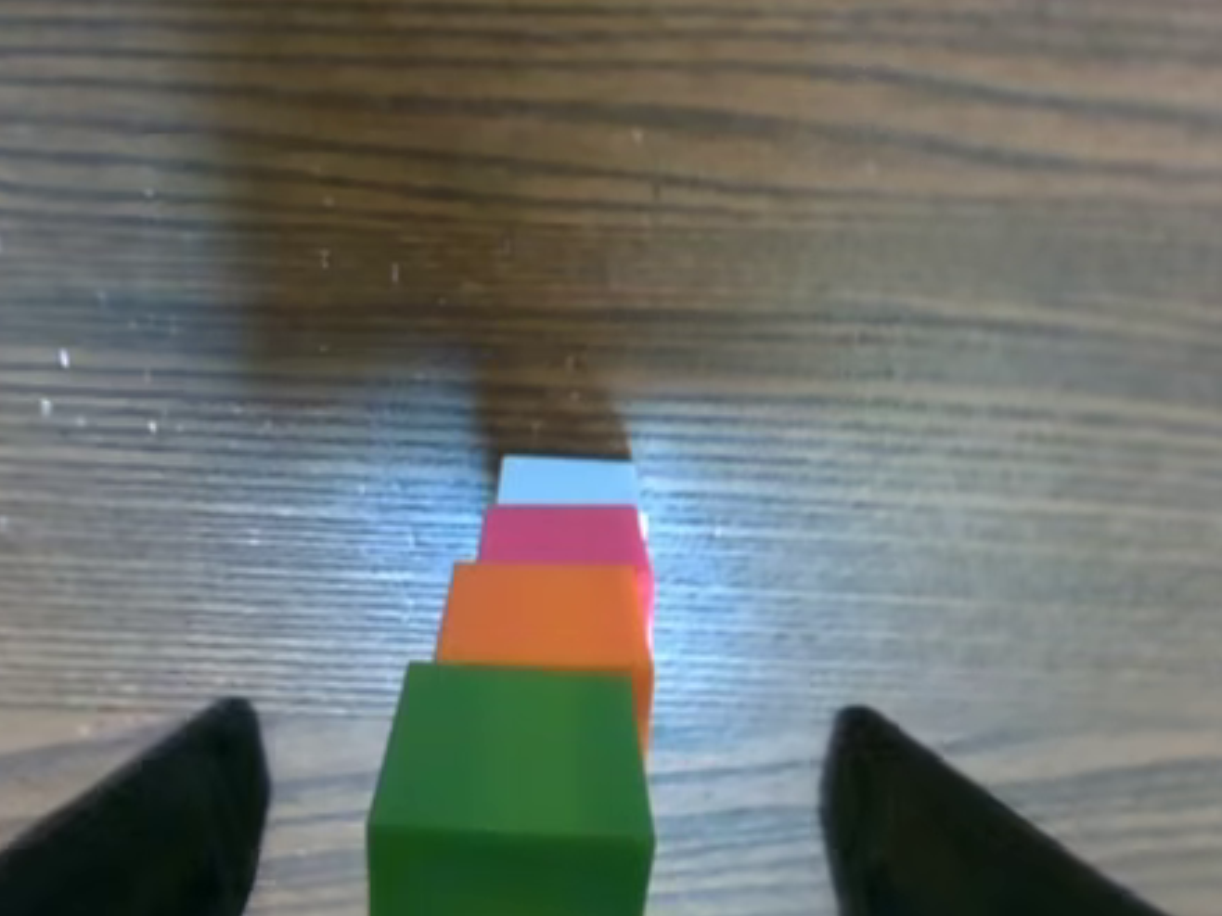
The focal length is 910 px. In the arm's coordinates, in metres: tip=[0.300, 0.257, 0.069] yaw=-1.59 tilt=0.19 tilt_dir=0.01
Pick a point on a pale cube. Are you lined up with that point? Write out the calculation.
Pale cube: pixel (566, 480)
Where the gripper would land: (541, 748)
Error right in the picture ~ 0.003 m
Error up in the picture ~ 0.004 m
Picture right, in the arm's axes = (cos(yaw), sin(yaw)) = (cos(-1.59), sin(-1.59)) = (-0.019, -1.000)
Picture up, in the arm's axes = (-sin(yaw), cos(yaw)) = (1.000, -0.019)
Move = error right * picture right + error up * picture up = 0.003 * (-0.019, -1.000) + 0.004 * (1.000, -0.019) = (0.004, -0.003) m
Target = tip + move = (0.300, 0.257) + (0.004, -0.003) = (0.304, 0.254) m
Distance to move = sqrt(0.004**2 + (-0.003)**2) = 0.005 m
Lined up (within 0.02 m)? 0.005 < 0.02, so yes
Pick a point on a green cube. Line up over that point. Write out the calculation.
Green cube: pixel (510, 792)
Where the gripper would land: (541, 748)
Error right in the picture ~ -0.003 m
Error up in the picture ~ 0.005 m, after correcting for the viewing angle (in raw pixels, the point is below the landing spot)
Picture right, in the arm's axes = (cos(yaw), sin(yaw)) = (cos(-1.59), sin(-1.59)) = (-0.019, -1.000)
Picture up, in the arm's axes = (-sin(yaw), cos(yaw)) = (1.000, -0.019)
Move = error right * picture right + error up * picture up = -0.003 * (-0.019, -1.000) + 0.005 * (1.000, -0.019) = (0.005, 0.003) m
Target = tip + move = (0.300, 0.257) + (0.005, 0.003) = (0.305, 0.260) m
Distance to move = sqrt(0.005**2 + 0.003**2) = 0.006 m
Lined up already (within 0.02 m)? 0.006 < 0.02, so yes
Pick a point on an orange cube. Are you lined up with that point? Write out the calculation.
Orange cube: pixel (544, 625)
Where the gripper would land: (541, 748)
Error right in the picture ~ 0.000 m
Error up in the picture ~ 0.006 m
Picture right, in the arm's axes = (cos(yaw), sin(yaw)) = (cos(-1.59), sin(-1.59)) = (-0.019, -1.000)
Picture up, in the arm's axes = (-sin(yaw), cos(yaw)) = (1.000, -0.019)
Move = error right * picture right + error up * picture up = 0.000 * (-0.019, -1.000) + 0.006 * (1.000, -0.019) = (0.006, 0.000) m
Target = tip + move = (0.300, 0.257) + (0.006, 0.000) = (0.306, 0.257) m
Distance to move = sqrt(0.006**2 + 0.000**2) = 0.006 m
Lined up (within 0.02 m)? 0.006 < 0.02, so yes
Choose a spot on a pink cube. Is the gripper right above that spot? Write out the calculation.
Pink cube: pixel (560, 538)
Where the gripper would land: (541, 748)
Error right in the picture ~ 0.002 m
Error up in the picture ~ 0.007 m
Picture right, in the arm's axes = (cos(yaw), sin(yaw)) = (cos(-1.59), sin(-1.59)) = (-0.019, -1.000)
Picture up, in the arm's axes = (-sin(yaw), cos(yaw)) = (1.000, -0.019)
Move = error right * picture right + error up * picture up = 0.002 * (-0.019, -1.000) + 0.007 * (1.000, -0.019) = (0.007, -0.002) m
Target = tip + move = (0.300, 0.257) + (0.007, -0.002) = (0.307, 0.255) m
Distance to move = sqrt(0.007**2 + (-0.002)**2) = 0.007 m
Lined up (within 0.02 m)? 0.007 < 0.02, so yes
